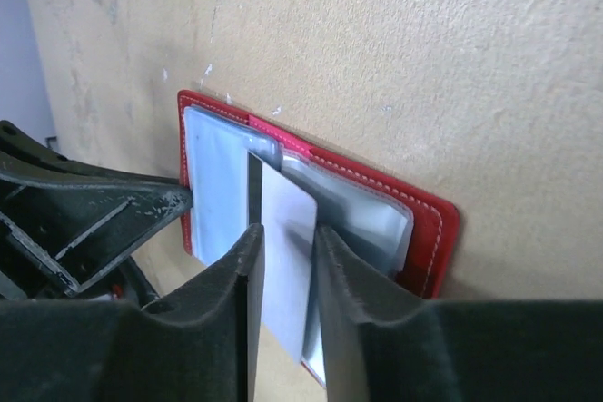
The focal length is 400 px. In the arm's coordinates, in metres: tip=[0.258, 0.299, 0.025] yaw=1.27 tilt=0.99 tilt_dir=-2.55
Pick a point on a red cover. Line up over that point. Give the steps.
Red cover: at (437, 216)
Where the gripper would land: (297, 228)
Offset right in the picture ≈ 0.051 m
Offset up in the picture ≈ 0.020 m
Picture right, in the arm's axes = (cos(yaw), sin(yaw)) = (cos(1.27), sin(1.27)) = (0.296, 0.955)
Picture up, in the arm's axes = (-sin(yaw), cos(yaw)) = (-0.955, 0.296)
Move = offset right × picture right + offset up × picture up = 0.051 × (0.296, 0.955) + 0.020 × (-0.955, 0.296) = (-0.004, 0.055) m
Goal = tip + move = (0.258, 0.299) + (-0.004, 0.055) = (0.254, 0.354) m
Distance to move = √((-0.004)² + 0.055²) = 0.055 m
Lined up before moving (within 0.02 m)? 0.055 ≥ 0.02, so no
